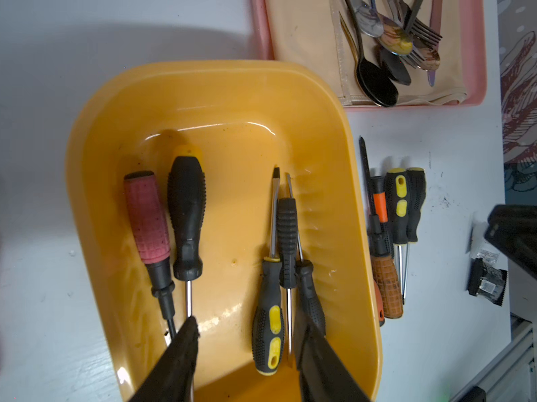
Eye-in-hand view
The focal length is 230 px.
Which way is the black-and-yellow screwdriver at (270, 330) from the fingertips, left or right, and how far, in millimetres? Right: 18 millimetres.
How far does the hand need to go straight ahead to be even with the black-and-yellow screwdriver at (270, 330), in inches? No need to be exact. 2 inches.
